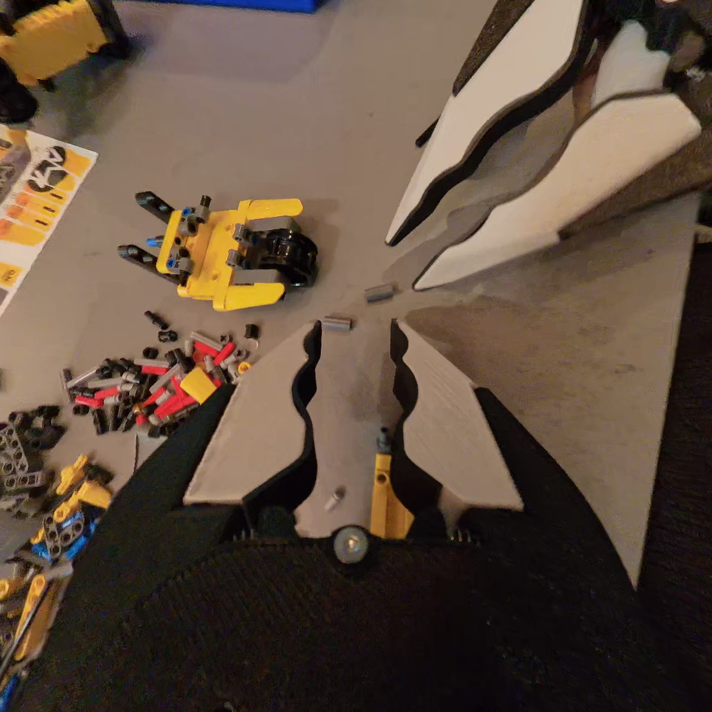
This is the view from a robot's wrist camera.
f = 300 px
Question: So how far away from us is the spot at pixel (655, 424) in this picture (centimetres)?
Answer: 15.1 cm

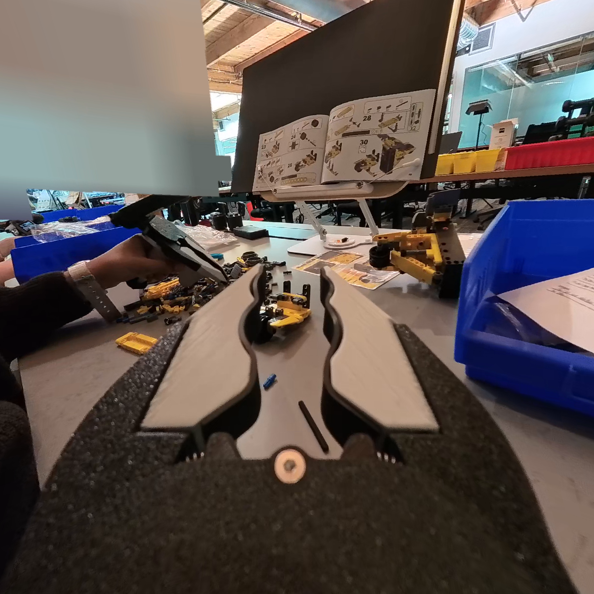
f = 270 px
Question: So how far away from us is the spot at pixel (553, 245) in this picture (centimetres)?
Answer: 36.0 cm

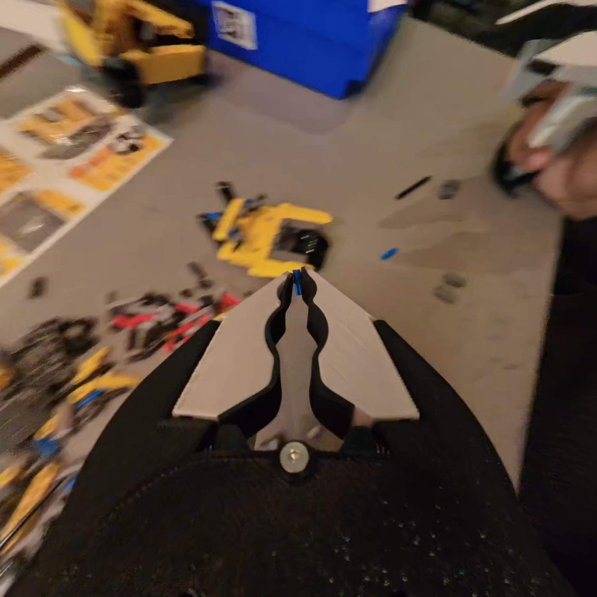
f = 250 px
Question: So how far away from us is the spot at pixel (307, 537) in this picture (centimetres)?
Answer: 4.2 cm

